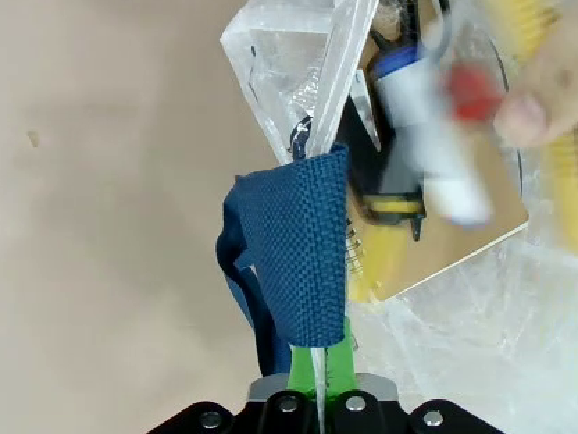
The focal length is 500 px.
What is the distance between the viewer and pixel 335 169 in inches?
4.46

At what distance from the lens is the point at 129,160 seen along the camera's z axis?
1.145 feet

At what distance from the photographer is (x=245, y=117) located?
36.2cm

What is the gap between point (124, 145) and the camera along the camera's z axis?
346mm

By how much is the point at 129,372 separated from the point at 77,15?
10.73 inches

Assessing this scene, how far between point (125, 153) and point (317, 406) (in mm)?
283

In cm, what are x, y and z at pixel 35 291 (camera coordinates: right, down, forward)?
(-19.4, 5.6, 34.8)

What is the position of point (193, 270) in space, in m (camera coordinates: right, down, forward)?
(-0.072, 0.040, 0.373)

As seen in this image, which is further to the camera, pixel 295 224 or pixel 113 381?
pixel 113 381

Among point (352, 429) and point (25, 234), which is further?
point (25, 234)

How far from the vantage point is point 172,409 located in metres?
0.387

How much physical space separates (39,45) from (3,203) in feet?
0.387

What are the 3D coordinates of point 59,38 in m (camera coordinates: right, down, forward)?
(-0.168, -0.128, 0.322)

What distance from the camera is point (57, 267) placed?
349 mm

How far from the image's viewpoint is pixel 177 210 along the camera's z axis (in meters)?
0.363

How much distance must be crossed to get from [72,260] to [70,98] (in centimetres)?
11.8

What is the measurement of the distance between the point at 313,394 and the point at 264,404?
12 mm

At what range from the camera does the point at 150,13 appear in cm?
33.4

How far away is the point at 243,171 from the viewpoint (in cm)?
36.9

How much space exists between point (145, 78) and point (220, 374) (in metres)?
0.236

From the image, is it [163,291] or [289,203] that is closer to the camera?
[289,203]
